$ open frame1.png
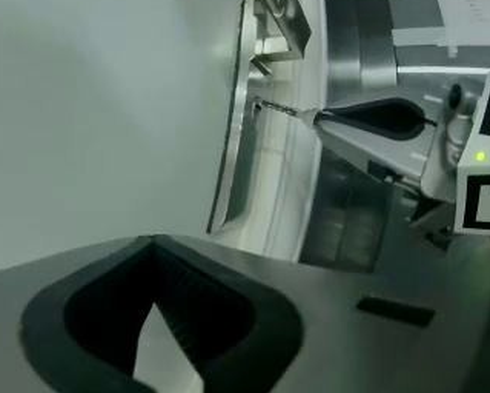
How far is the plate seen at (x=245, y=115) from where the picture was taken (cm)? about 23.3 centimetres
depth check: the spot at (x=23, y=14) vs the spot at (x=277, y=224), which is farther the spot at (x=277, y=224)
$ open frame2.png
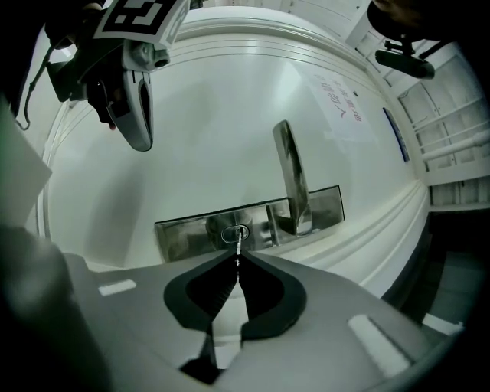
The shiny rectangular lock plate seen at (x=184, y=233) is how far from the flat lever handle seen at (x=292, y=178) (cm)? about 16.2 centimetres
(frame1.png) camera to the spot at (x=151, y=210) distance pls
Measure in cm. about 16.1 centimetres
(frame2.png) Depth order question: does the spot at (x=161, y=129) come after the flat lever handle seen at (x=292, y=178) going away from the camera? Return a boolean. true
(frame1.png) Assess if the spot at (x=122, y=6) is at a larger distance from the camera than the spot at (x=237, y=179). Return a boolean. false
